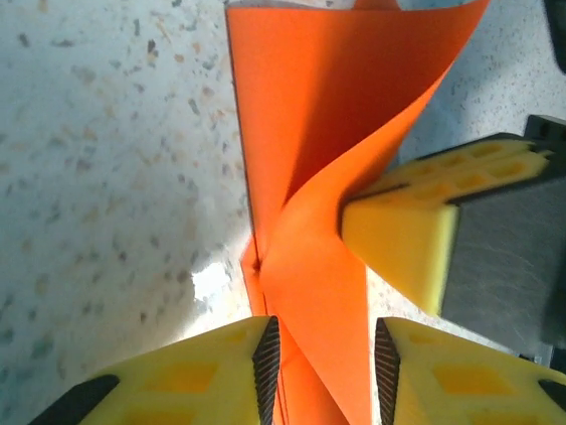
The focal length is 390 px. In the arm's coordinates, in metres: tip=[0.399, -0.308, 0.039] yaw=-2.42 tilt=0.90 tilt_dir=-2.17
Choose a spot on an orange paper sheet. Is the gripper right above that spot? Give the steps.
Orange paper sheet: at (334, 86)
Where the gripper would land: (254, 298)
Error right in the image ≈ 0.030 m
Error up in the image ≈ 0.057 m
Image right, in the arm's axes = (cos(yaw), sin(yaw)) = (cos(-2.42), sin(-2.42)) = (-0.751, -0.661)
Image up, in the arm's axes = (-sin(yaw), cos(yaw)) = (0.661, -0.751)
Move = error right × image right + error up × image up = 0.030 × (-0.751, -0.661) + 0.057 × (0.661, -0.751) = (0.015, -0.063) m
Target = tip + move = (0.399, -0.308) + (0.015, -0.063) = (0.414, -0.371) m
Distance to move = √(0.015² + (-0.063)²) = 0.065 m
Lined up (within 0.02 m)? 0.065 ≥ 0.02, so no
